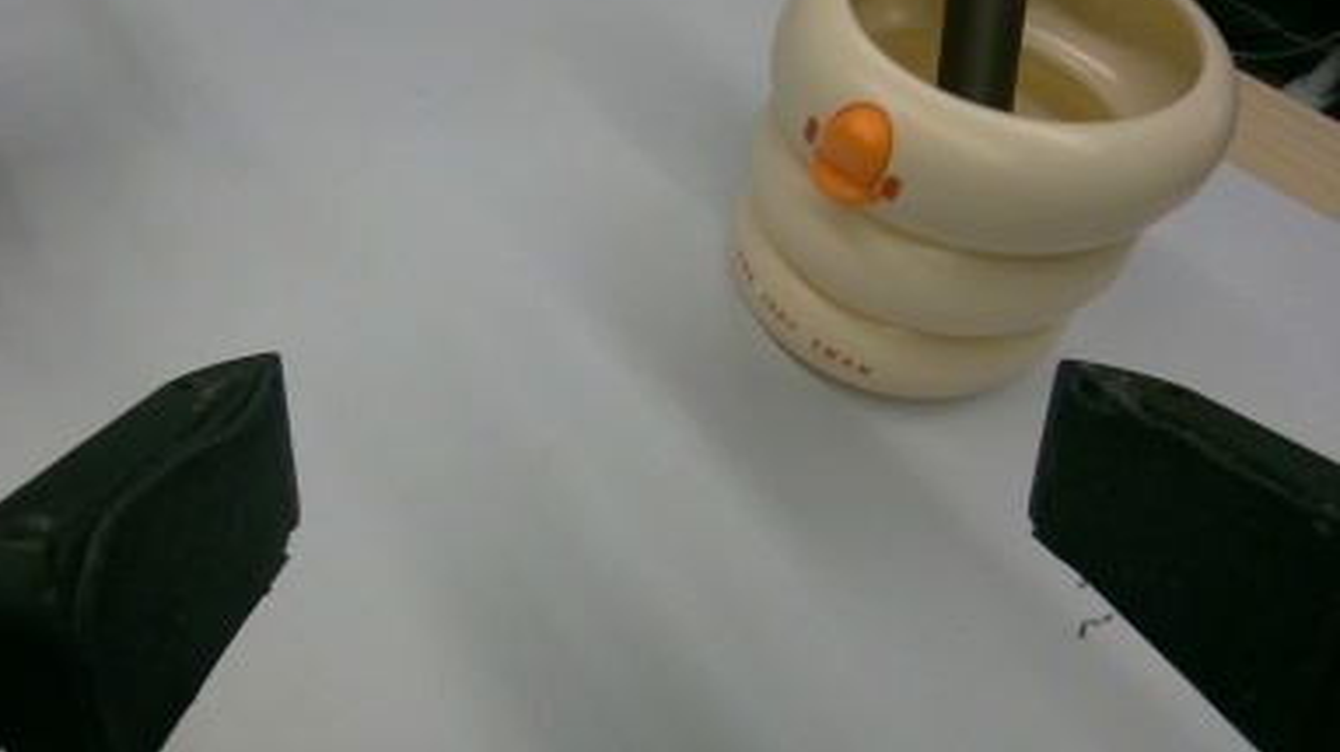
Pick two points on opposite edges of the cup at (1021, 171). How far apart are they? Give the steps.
Actual size ≈ 9.6 cm
Opposite edges: (762, 118), (1180, 204)
Apparent size = √((1180 - 762)² + (204 - 118)²) = 427 px
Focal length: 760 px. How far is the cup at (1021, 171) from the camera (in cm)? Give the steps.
Distance from the camera = focal length · actual size / apparent size = 760 · 9.6 / 427 = 17.1 cm
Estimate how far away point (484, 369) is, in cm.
23.3
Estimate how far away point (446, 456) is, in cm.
21.7
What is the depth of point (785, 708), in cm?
18.1
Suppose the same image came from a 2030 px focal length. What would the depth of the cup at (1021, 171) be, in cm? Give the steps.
Distance from the camera = focal length · actual size / apparent size = 2030 · 9.6 / 427 = 45.6 cm
